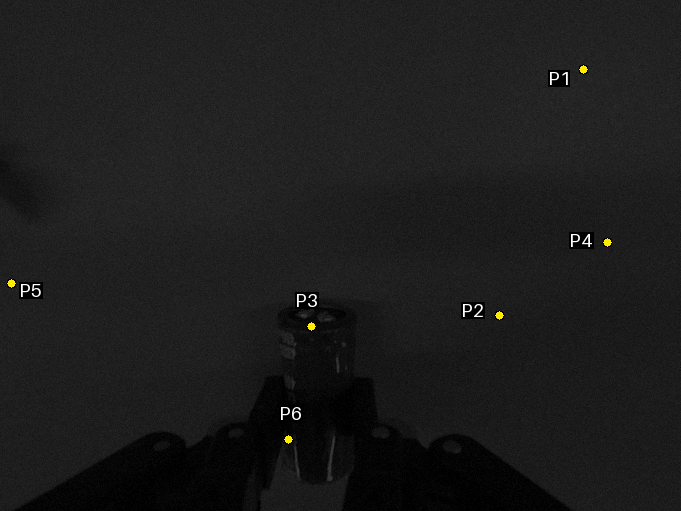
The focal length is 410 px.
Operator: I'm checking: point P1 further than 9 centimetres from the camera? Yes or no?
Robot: Yes.
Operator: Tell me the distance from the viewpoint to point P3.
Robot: It's roughly 14.2 centimetres from the lens.
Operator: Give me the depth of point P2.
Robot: I'd estimate 17.3 centimetres.
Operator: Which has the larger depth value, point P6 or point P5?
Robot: The farther one is point P5.
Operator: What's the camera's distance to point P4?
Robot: Looks like 16.6 centimetres.
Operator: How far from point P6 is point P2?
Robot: Roughly 9.8 centimetres in a straight line.
